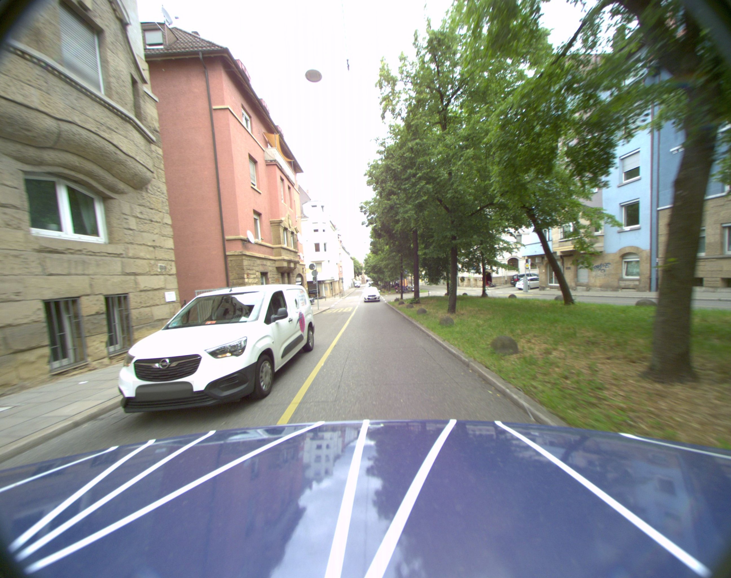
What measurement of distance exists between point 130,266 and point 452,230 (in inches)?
409

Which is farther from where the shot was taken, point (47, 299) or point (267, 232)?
point (267, 232)

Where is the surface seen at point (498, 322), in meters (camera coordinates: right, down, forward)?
(4.28, 0.98, 8.36)

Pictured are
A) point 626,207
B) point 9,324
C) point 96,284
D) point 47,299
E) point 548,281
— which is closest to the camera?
point 9,324

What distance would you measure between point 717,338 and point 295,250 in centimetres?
2084

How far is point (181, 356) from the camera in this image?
330cm

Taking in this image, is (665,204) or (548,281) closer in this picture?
(665,204)

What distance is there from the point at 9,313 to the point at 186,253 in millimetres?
9527

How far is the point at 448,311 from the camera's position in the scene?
12.7 metres

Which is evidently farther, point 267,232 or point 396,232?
point 396,232

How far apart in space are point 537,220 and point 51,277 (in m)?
14.6

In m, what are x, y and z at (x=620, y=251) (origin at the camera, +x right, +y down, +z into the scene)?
(18.43, -2.97, 18.69)

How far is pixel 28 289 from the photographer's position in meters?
4.89

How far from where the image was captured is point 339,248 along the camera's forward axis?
6438 cm

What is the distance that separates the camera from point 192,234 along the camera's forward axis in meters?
13.3

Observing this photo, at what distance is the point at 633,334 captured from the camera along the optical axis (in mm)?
5325

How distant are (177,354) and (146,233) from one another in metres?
6.41

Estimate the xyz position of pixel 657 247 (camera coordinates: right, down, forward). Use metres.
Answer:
(18.37, -2.78, 16.21)

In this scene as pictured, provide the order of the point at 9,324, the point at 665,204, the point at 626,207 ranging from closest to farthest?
the point at 9,324 → the point at 665,204 → the point at 626,207

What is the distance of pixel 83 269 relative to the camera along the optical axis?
583cm

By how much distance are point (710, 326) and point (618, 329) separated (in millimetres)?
1759

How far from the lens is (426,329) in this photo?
9.23m

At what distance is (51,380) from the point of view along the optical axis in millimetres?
5174
